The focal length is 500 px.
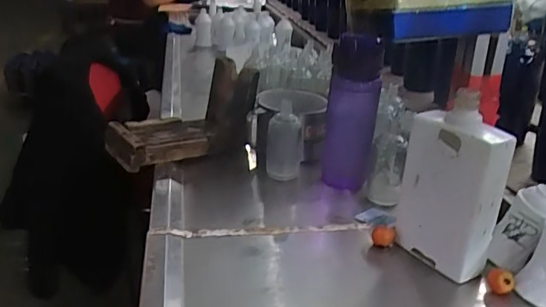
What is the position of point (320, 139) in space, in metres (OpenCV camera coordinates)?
(0.080, -0.024, 0.853)

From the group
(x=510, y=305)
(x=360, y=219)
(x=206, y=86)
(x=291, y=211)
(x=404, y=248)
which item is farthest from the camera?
(x=206, y=86)

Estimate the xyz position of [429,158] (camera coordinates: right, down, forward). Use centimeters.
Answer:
(17.7, 0.6, 57.3)

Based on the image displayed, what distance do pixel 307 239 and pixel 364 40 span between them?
0.283 metres

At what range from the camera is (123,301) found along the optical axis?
138.2cm

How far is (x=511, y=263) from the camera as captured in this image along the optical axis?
23.48 inches

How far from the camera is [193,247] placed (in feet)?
2.065

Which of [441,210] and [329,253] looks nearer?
[441,210]

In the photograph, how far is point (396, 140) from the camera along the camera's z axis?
2.379ft

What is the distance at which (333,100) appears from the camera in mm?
763

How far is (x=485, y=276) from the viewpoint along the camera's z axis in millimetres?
582

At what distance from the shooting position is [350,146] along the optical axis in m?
0.787

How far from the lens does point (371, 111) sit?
0.741 meters

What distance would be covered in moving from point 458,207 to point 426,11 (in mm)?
215

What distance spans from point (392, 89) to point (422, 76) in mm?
334

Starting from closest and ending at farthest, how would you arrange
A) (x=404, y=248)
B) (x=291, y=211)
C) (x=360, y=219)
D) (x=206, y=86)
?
(x=404, y=248) < (x=360, y=219) < (x=291, y=211) < (x=206, y=86)

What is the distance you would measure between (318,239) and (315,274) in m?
0.047

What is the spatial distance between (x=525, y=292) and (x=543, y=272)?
0.100ft

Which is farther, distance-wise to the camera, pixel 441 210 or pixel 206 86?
pixel 206 86

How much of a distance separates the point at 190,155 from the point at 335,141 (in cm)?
23.9

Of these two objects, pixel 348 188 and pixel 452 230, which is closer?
pixel 452 230

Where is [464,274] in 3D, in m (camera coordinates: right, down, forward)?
(0.216, 0.137, 0.570)

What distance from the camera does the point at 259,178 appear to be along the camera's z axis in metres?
0.800
